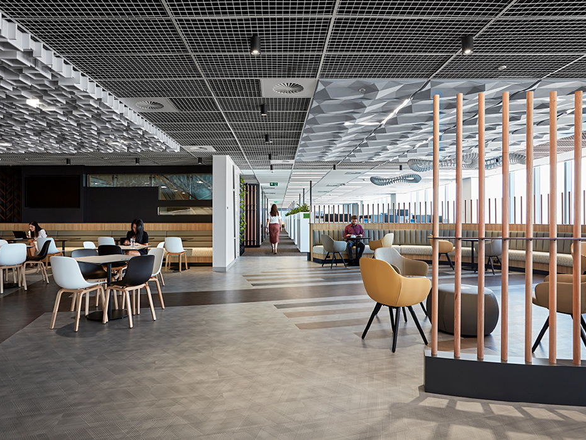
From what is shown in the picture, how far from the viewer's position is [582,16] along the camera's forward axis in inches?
144

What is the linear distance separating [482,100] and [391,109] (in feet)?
12.7

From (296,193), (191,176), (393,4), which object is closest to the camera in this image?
(393,4)

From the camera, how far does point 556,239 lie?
2901 mm

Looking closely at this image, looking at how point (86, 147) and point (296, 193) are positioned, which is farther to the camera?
point (296, 193)

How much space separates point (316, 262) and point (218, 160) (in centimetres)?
421

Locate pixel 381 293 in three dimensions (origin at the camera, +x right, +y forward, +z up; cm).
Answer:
(89, 409, -75)

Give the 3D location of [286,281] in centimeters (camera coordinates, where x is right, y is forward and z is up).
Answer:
(-14, 844, -129)

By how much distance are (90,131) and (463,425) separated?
742cm

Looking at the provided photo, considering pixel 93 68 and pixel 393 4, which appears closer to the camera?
pixel 393 4

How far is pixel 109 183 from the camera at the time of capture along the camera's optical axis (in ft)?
41.1

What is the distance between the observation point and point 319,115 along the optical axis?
6911 millimetres

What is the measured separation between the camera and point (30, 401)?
2.78 metres

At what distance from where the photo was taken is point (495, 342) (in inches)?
165

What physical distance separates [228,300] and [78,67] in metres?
3.89

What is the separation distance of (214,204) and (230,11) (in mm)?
7247

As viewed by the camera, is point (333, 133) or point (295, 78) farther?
point (333, 133)

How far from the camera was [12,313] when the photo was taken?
542 centimetres

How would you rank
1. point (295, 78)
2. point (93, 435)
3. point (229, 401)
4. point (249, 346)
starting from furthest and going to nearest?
point (295, 78)
point (249, 346)
point (229, 401)
point (93, 435)

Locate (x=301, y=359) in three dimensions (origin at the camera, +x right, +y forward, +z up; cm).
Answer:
(8, 369, -128)

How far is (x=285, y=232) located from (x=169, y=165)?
2217 cm

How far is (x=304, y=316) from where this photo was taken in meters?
5.34

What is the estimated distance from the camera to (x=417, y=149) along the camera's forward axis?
34.8ft
